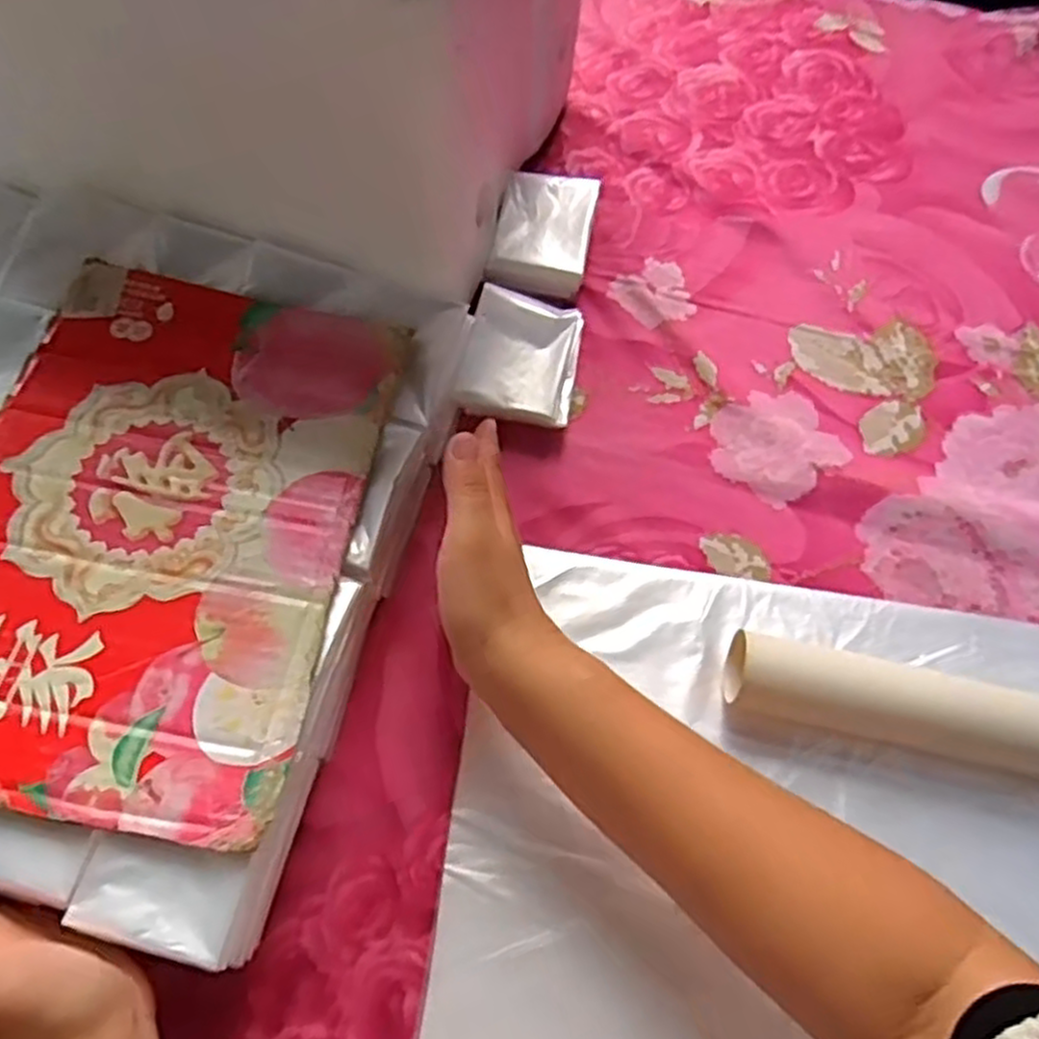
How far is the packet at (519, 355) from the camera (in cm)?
48.6
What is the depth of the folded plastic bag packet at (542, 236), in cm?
53.3
